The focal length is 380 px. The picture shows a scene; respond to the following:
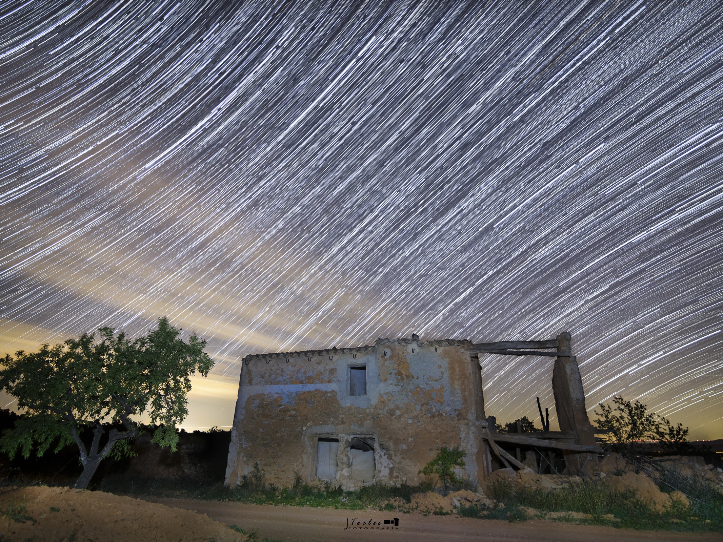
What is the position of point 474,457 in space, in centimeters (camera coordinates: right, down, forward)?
(375, 626, 1251)

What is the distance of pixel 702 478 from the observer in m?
10.1

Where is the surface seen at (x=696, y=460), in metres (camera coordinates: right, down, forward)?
(12.38, 7.09, 13.70)

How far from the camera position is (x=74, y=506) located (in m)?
6.49

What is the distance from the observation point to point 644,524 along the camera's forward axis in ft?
25.2

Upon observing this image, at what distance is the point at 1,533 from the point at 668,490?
13777 millimetres

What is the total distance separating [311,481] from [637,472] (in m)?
10.3

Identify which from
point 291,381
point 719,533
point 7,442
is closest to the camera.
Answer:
point 719,533

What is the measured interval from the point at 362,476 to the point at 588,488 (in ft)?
27.1

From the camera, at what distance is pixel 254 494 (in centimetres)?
1359

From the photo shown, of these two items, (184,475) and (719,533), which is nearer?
(719,533)

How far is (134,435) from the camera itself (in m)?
12.3

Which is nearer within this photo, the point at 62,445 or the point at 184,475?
the point at 62,445

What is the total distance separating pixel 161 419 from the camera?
11.7 metres

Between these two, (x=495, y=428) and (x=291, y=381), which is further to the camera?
(x=495, y=428)

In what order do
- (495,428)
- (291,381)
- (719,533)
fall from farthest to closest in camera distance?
1. (495,428)
2. (291,381)
3. (719,533)

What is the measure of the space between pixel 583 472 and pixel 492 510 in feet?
14.6

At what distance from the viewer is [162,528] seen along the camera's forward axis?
6.21 m

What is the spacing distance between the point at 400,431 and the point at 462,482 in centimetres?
252

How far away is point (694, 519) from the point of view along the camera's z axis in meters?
7.78

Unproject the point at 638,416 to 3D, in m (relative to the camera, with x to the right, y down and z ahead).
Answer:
(16.07, 8.54, 21.59)

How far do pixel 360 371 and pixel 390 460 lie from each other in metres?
3.91

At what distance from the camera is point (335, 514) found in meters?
10.2
